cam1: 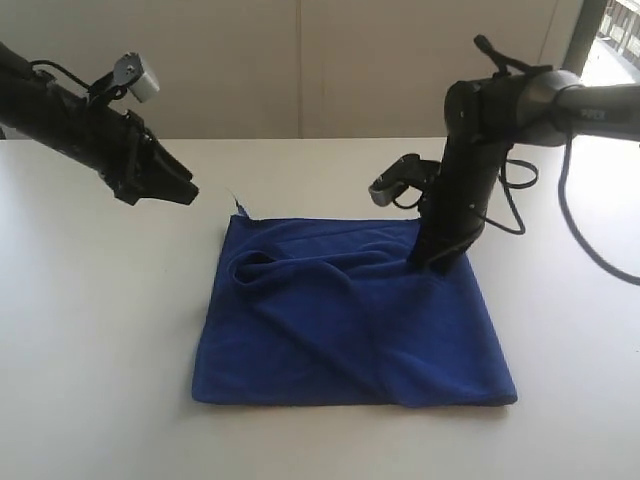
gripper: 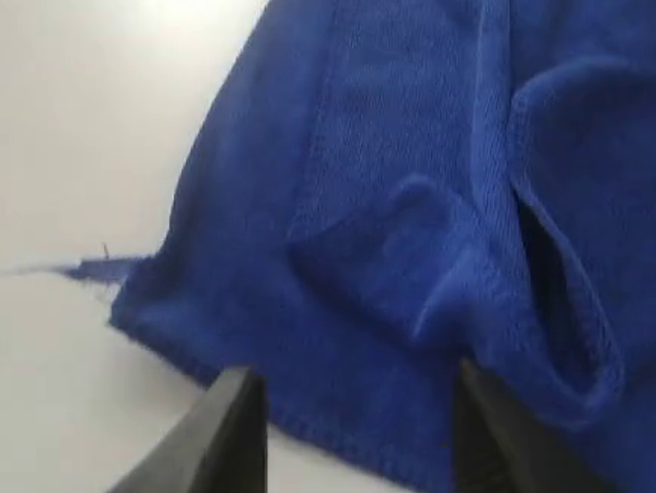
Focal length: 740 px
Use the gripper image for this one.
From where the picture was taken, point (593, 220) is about 10.8 inches away.
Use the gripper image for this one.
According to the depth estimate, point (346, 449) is 9.6 inches from the camera.
